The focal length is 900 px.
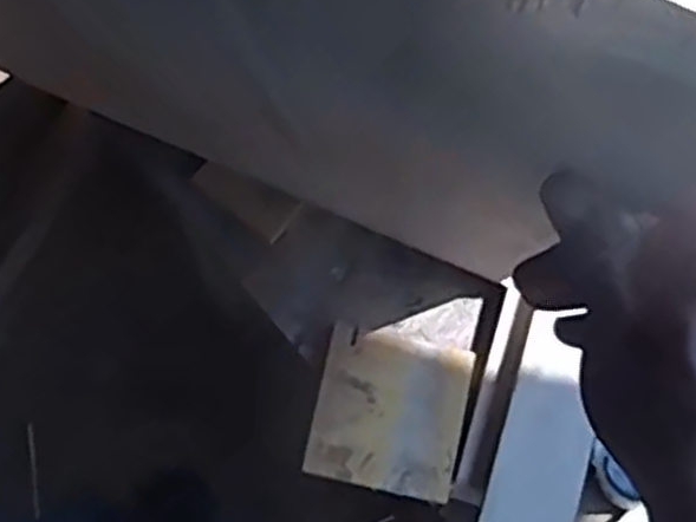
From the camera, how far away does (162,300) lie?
4.068 feet

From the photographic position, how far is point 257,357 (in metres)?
1.19

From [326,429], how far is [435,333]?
12.6 cm

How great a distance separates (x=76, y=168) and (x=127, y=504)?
47.8 centimetres

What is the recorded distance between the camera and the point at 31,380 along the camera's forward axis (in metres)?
1.22

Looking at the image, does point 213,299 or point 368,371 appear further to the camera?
point 213,299

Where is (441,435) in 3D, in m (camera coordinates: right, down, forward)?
(0.076, 0.142, 0.733)

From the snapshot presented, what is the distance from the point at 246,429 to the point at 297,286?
454 millimetres

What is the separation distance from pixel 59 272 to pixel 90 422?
22.0cm

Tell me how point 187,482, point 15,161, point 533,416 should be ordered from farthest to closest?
point 15,161 > point 187,482 > point 533,416

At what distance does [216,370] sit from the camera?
3.894 feet

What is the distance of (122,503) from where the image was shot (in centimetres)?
114.6

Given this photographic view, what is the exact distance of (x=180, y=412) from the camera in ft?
3.86

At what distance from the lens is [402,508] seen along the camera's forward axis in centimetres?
126.3

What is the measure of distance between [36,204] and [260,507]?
527 millimetres

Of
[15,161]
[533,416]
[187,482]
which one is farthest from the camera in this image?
[15,161]

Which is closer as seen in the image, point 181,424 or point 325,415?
point 325,415

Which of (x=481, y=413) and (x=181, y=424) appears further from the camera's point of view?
(x=181, y=424)

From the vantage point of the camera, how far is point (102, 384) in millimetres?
1209

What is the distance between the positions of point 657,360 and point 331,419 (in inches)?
18.45

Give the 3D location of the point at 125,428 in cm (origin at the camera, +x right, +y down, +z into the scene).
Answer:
(-29.0, 21.8, 117.4)

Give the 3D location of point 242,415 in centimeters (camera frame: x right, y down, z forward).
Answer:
(-13.8, 20.2, 117.8)

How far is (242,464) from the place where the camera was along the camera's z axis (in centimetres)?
118.5
